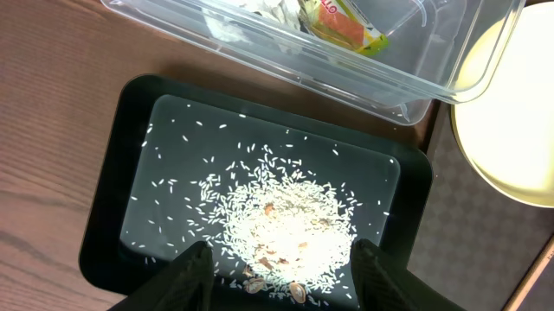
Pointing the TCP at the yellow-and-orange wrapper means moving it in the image up.
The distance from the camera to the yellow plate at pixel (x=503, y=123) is twenty-seven centimetres.
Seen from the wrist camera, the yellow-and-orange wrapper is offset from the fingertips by five centimetres right.
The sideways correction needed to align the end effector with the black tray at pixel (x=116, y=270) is fifteen centimetres left.
